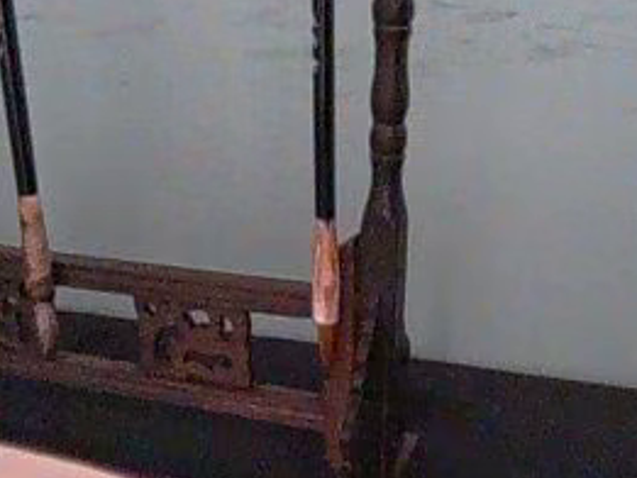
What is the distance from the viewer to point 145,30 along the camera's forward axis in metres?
0.525

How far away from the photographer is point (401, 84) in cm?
31.6

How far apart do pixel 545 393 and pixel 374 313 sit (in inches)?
7.42

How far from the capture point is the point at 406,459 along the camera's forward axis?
0.401 metres

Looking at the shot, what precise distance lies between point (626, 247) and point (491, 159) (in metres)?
0.079

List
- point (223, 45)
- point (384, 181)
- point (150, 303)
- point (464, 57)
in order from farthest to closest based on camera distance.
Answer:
1. point (223, 45)
2. point (464, 57)
3. point (150, 303)
4. point (384, 181)

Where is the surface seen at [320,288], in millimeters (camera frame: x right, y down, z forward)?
(1, 18, 333)

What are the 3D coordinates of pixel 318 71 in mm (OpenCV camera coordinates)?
(0, -52, 312)

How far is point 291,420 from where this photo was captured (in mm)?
371

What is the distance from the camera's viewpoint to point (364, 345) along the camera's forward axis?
333 millimetres

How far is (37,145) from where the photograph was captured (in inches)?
22.62

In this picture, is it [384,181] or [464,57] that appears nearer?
[384,181]

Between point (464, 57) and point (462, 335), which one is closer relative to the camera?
point (464, 57)

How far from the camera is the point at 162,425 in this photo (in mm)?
460

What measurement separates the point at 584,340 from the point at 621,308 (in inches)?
1.03

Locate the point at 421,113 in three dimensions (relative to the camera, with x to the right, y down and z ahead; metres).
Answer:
(0.051, -0.061, 0.488)

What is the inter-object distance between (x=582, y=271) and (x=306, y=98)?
0.545 feet

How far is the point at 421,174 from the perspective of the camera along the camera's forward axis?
49.9cm

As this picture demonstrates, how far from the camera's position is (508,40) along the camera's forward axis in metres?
0.461

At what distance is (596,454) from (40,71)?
36.6 centimetres

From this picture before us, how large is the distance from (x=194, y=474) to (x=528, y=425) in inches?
6.37

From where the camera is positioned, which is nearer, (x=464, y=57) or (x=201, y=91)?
(x=464, y=57)

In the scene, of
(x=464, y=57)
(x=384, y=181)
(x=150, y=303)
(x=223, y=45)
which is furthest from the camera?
(x=223, y=45)
